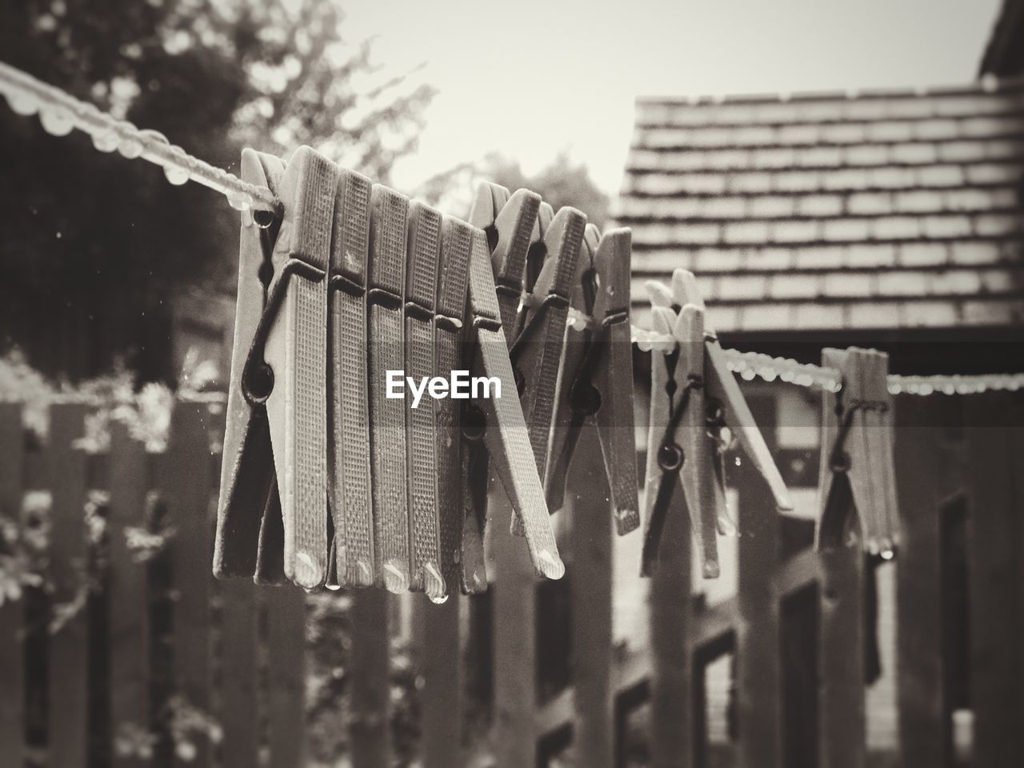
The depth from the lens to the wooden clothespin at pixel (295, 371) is 28 centimeters.
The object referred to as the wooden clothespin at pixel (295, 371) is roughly 7 centimeters long.
